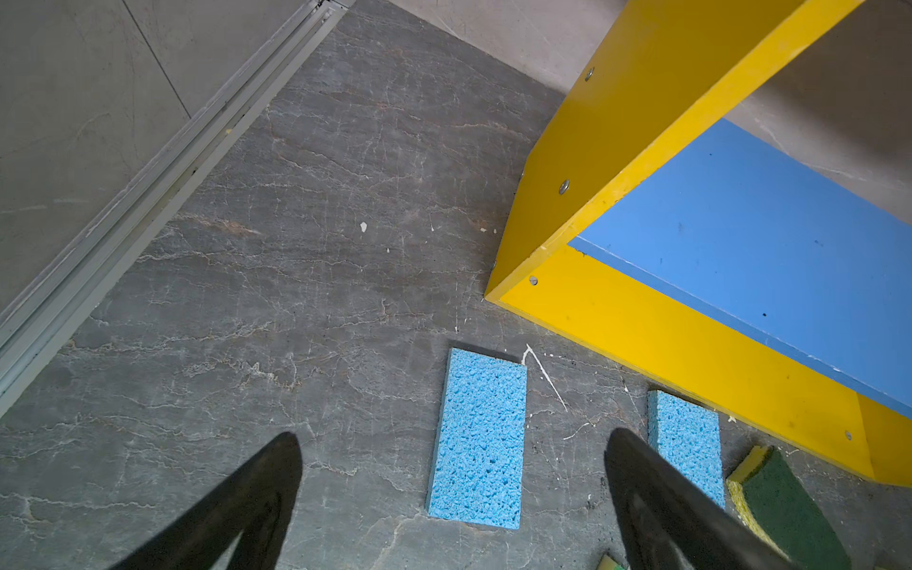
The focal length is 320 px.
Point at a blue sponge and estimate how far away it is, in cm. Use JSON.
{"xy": [476, 471], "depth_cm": 26.2}
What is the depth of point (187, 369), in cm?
24.6
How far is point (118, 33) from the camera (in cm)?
26.9
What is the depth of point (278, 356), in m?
0.265
